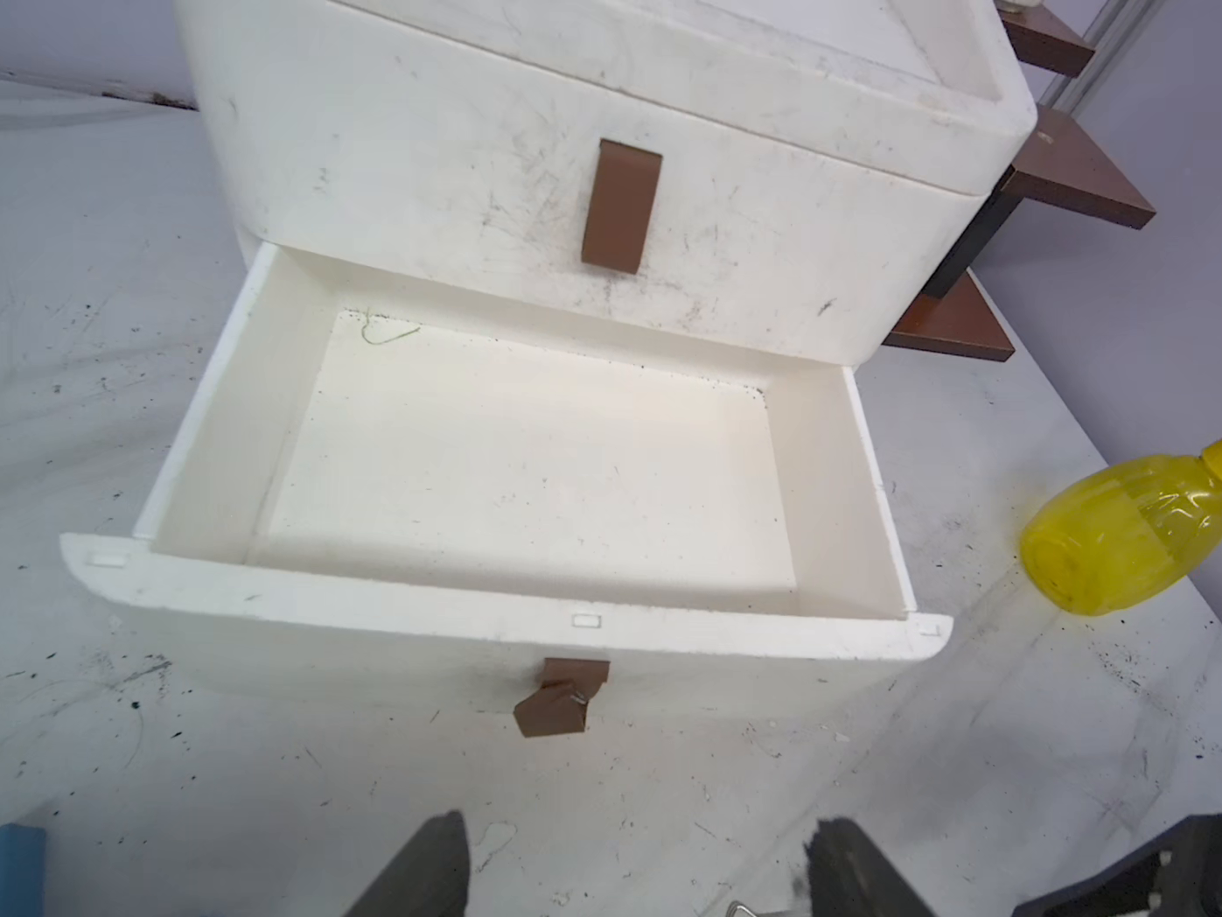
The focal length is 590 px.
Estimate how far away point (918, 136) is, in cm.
18.6
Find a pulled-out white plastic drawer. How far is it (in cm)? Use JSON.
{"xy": [465, 483], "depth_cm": 26.0}
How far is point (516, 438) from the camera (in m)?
0.278
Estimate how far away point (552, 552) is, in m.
0.257
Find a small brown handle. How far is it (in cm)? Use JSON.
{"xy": [570, 680], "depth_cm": 19.1}
